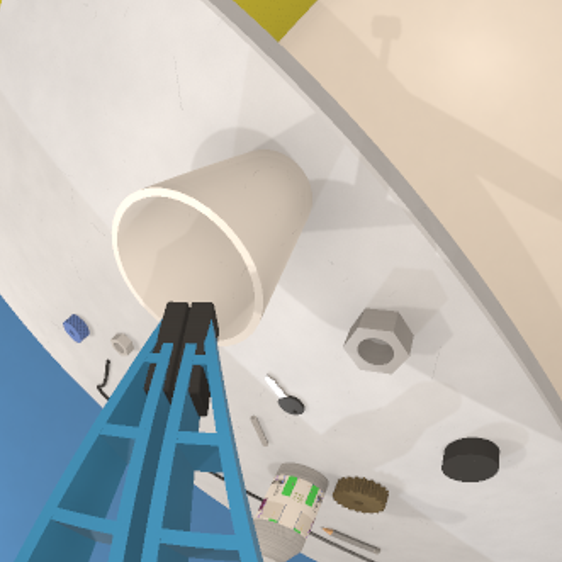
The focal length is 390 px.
the key from gripper fingertips: 7 inches.
lateral move to align with the nut at column 123, row 343: 5 inches left.
fingertip plane to the nut at column 377, row 352: 2 inches.
tool tip to the cup along axis: 2 inches.
